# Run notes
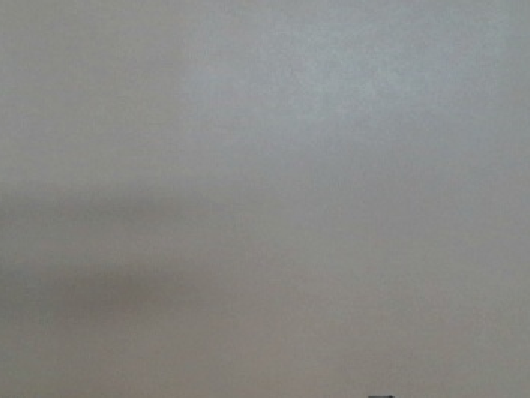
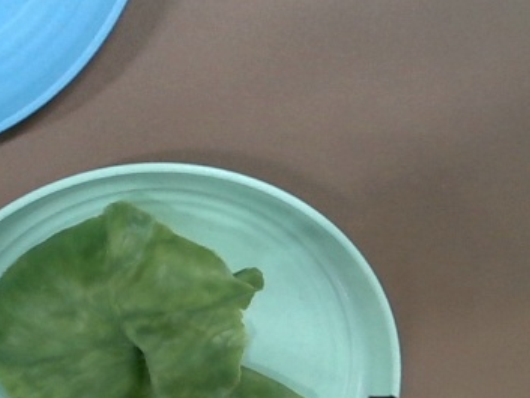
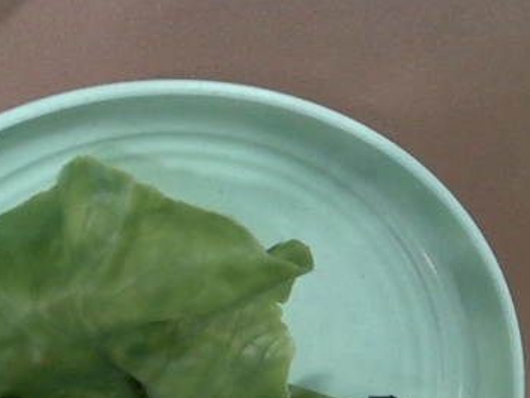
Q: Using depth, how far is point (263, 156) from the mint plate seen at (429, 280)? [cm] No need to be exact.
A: 6
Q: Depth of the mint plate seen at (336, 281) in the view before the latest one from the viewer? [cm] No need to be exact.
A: 24
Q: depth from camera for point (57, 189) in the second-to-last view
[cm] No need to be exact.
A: 20
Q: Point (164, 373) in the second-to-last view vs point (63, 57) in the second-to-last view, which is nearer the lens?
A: point (63, 57) in the second-to-last view
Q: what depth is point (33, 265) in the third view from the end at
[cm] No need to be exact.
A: 61
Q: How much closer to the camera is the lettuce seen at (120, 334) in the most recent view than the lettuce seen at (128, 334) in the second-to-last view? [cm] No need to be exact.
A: 8
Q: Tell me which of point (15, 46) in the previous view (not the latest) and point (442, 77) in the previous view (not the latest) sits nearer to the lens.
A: point (15, 46) in the previous view (not the latest)
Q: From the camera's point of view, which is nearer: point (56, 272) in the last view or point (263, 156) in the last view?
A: point (56, 272) in the last view
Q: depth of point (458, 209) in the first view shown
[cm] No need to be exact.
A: 63
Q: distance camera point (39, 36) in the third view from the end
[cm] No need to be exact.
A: 58
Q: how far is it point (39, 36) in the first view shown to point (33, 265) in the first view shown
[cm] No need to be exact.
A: 24
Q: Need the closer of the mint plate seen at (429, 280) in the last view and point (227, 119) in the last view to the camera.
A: point (227, 119) in the last view
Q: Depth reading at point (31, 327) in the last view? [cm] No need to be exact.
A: 13
